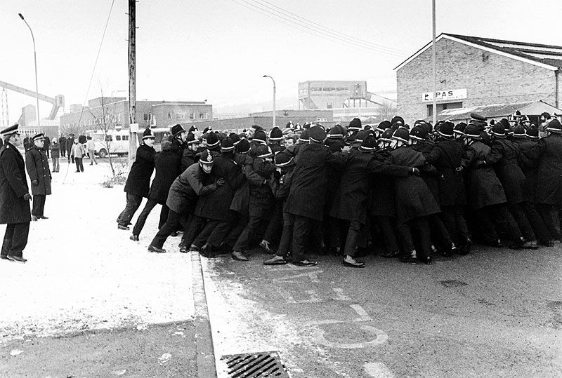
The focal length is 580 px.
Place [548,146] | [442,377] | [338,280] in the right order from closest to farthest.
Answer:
1. [442,377]
2. [338,280]
3. [548,146]

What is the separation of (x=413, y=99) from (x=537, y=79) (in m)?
9.89

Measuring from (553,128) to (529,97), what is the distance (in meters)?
26.0

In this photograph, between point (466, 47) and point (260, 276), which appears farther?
point (466, 47)

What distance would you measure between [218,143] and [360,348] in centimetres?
477

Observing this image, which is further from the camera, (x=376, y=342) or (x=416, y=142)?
(x=416, y=142)

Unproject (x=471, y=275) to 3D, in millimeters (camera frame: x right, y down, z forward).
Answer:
(2534, 1152, 7715)

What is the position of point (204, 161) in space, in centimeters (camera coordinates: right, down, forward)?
(-113, -41, 857)

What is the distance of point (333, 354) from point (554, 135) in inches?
260

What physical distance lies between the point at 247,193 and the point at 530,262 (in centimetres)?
425

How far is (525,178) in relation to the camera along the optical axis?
30.8 ft

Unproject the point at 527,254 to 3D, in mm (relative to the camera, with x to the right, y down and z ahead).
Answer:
(3778, 1000, 8852)

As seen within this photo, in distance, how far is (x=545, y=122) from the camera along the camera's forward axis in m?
11.9

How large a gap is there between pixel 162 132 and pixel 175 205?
149 feet

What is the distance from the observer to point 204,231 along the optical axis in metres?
8.95

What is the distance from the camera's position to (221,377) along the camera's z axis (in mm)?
4723

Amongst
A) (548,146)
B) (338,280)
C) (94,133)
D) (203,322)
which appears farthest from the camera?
(94,133)

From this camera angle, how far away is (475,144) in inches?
364

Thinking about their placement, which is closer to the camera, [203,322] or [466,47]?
[203,322]

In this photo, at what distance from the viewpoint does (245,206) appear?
8727 millimetres

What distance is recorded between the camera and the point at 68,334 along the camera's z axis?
5.58 meters

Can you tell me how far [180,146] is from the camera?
10.1 m

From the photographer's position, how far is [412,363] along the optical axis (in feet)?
16.0
